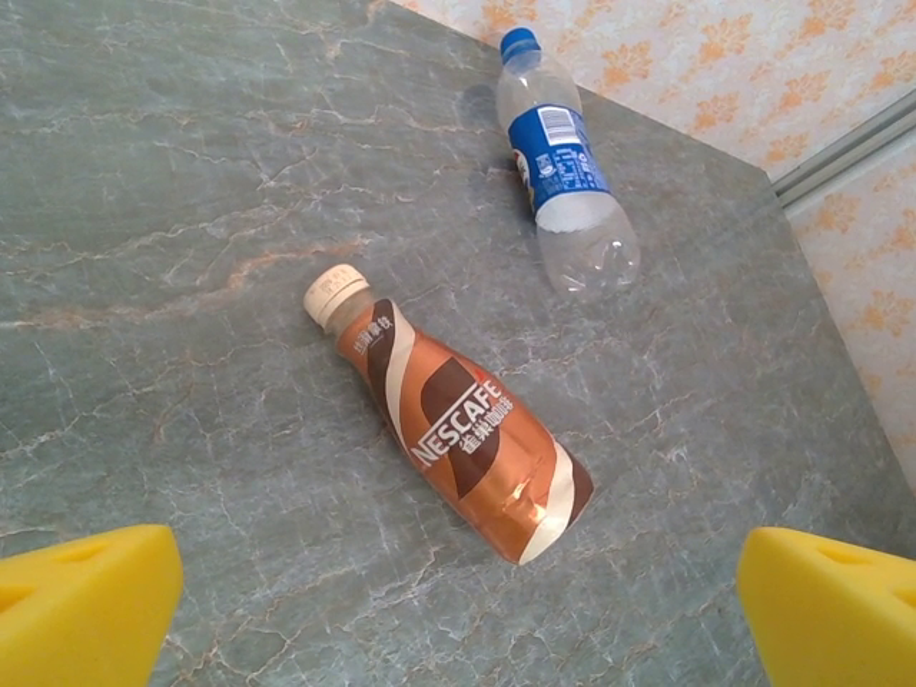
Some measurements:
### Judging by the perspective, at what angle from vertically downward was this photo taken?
41 degrees

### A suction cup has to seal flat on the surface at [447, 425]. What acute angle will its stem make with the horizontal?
45 degrees

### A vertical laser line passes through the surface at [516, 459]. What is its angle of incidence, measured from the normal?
17 degrees

